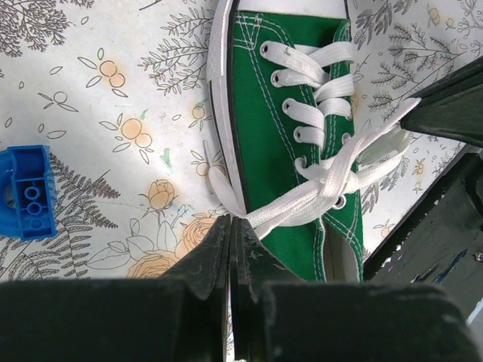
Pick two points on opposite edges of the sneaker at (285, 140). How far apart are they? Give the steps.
True size ≈ 10.6 cm
Edges: (219, 140), (409, 140)
Size in pixels = 409 - 219 = 190 px
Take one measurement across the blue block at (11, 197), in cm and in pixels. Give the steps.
True size ≈ 4.6 cm
Edges: (8, 147), (15, 236)
Size in pixels = √((15 - 8)² + (236 - 147)²) = 89 px
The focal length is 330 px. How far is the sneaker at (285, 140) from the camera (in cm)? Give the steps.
Depth = focal length × true size / size in pixels = 330 × 10.6 / 190 = 18.4 cm
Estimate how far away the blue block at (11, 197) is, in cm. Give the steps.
Depth = focal length × true size / size in pixels = 330 × 4.6 / 89 = 17.1 cm
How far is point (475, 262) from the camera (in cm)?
31.1
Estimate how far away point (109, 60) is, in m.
0.190
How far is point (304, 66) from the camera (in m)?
0.175
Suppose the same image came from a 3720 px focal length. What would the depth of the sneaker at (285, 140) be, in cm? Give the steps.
Depth = focal length × true size / size in pixels = 3720 × 10.6 / 190 = 207.5 cm
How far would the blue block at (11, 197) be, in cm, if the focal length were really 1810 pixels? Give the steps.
Depth = focal length × true size / size in pixels = 1810 × 4.6 / 89 = 93.6 cm
